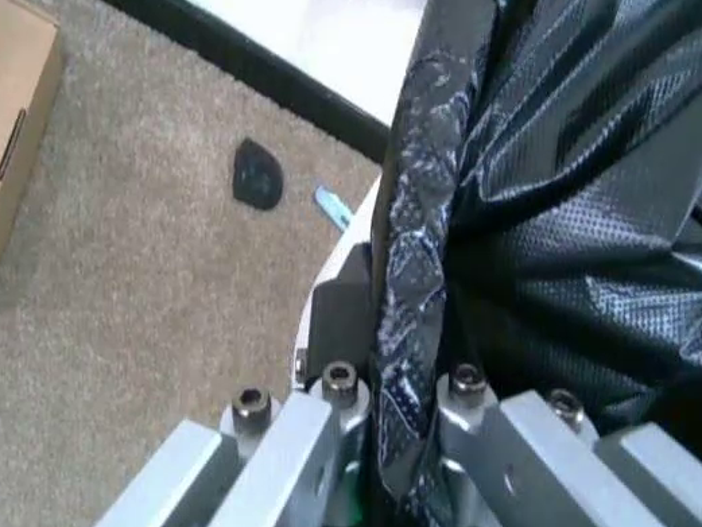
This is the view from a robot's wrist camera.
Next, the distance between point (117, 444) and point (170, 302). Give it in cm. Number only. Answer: 10.5
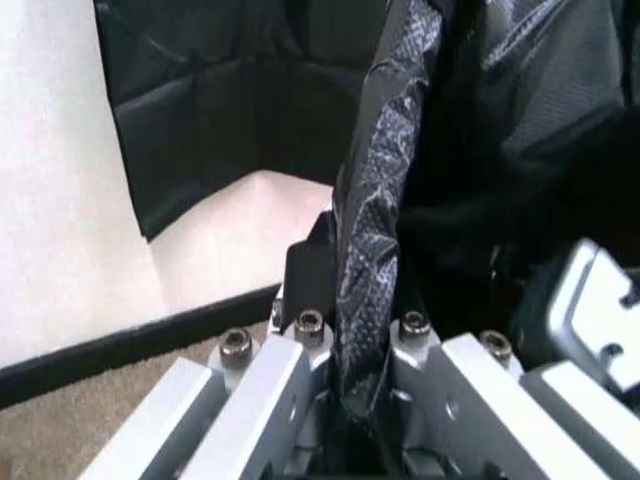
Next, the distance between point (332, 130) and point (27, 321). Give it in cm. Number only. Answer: 41.9
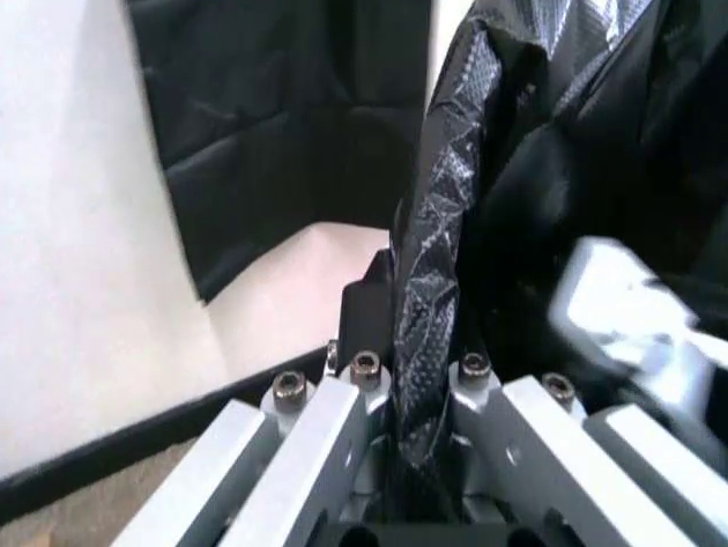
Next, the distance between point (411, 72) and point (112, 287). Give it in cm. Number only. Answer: 37.0
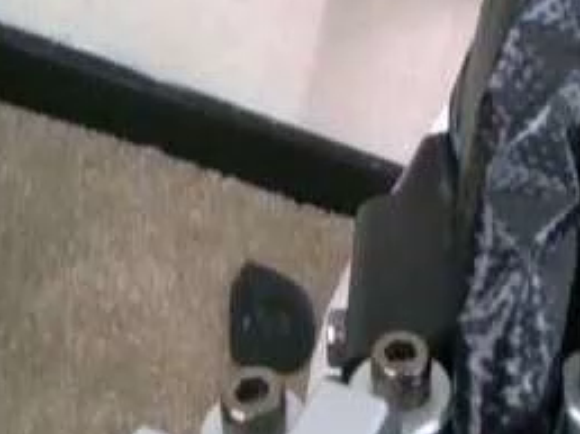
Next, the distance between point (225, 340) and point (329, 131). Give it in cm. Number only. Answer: 13.1
